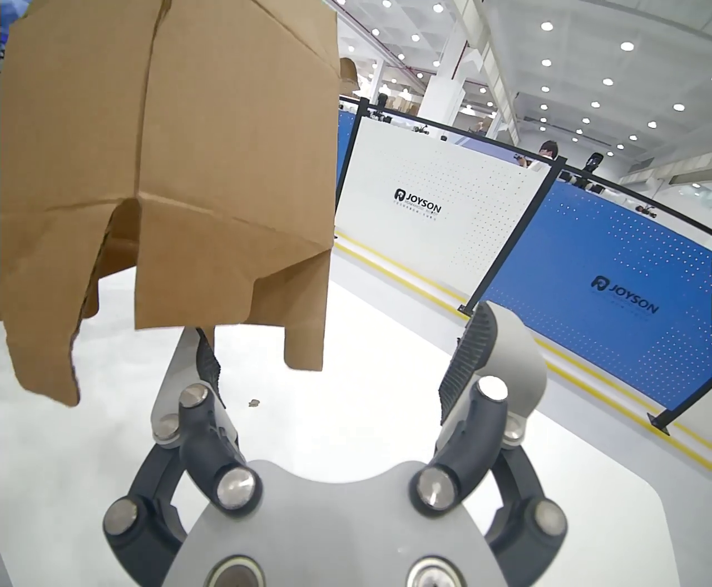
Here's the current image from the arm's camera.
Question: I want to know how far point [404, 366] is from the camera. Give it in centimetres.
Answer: 47.7 cm.

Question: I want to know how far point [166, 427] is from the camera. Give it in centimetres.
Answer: 7.8 cm.

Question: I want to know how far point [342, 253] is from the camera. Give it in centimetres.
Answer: 219.1 cm.

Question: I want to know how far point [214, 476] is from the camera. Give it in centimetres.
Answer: 6.5 cm.

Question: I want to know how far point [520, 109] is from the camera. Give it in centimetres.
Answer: 550.9 cm.

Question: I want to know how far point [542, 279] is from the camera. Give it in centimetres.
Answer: 164.5 cm.

